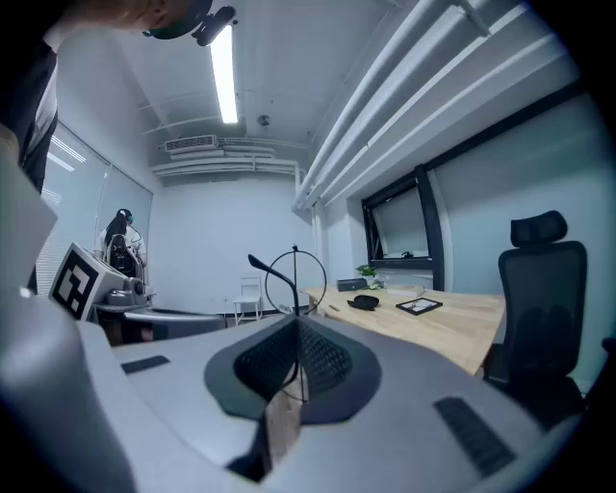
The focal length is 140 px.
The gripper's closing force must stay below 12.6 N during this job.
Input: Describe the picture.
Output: A fisheye view from a gripper shows a thin, dark-framed item at its jaws, in a white room with a wooden table, a black office chair and pipes along the ceiling.
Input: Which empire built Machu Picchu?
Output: The Inca Empire built Machu Picchu.
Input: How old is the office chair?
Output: I can't tell the chair's age from the photo.
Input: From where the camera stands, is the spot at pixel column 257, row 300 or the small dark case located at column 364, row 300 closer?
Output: small dark case located at column 364, row 300
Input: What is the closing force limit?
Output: The closing force must stay below 12.6 N.
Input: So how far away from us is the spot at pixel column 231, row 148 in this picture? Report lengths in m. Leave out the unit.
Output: 2.15
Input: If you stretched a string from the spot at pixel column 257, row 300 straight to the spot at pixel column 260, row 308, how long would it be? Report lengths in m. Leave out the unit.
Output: 0.49
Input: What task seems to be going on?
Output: Handling a pair of glasses with a gripper
